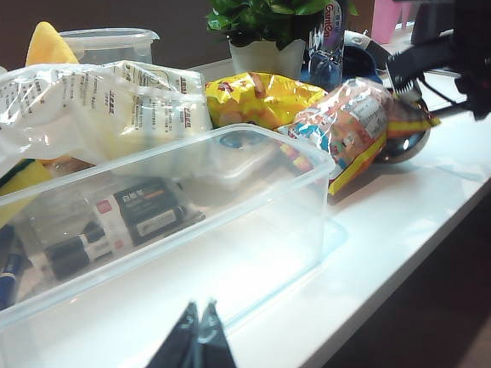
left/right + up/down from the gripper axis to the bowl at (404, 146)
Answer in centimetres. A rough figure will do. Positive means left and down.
(-21, 13)

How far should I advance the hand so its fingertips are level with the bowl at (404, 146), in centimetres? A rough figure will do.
36

